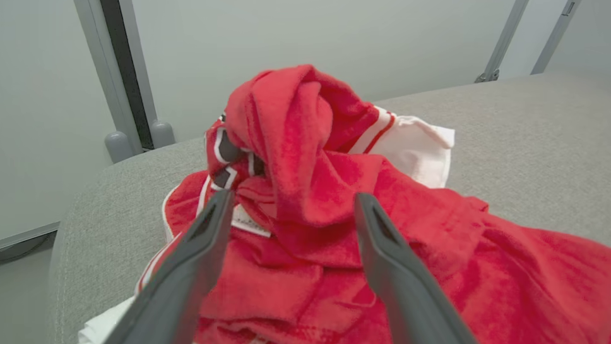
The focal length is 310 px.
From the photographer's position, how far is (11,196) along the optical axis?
0.500 meters

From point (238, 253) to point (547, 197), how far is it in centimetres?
29.7

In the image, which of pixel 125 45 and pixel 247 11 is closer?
pixel 125 45

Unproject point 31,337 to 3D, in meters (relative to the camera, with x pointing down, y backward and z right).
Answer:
(0.282, -0.477, -0.466)

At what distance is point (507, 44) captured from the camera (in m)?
1.006

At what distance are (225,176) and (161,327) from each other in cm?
8.8

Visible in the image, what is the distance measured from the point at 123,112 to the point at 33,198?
0.746 ft

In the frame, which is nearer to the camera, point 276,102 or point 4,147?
point 276,102

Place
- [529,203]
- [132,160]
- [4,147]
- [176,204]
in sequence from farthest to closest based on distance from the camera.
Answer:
[4,147]
[132,160]
[529,203]
[176,204]

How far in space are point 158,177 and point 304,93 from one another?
22.7 cm

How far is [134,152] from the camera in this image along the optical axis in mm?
587

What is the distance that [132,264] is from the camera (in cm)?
21.6

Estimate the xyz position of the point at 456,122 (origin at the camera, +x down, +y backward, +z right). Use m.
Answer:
(-0.064, -0.400, 0.193)

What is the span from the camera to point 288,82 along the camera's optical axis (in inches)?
4.67

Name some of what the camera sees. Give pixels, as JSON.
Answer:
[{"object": "clothing", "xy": [298, 213]}]

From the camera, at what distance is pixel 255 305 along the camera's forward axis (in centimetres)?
11.9

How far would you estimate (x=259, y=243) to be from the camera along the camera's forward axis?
13.3cm

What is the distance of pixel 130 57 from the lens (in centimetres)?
49.6
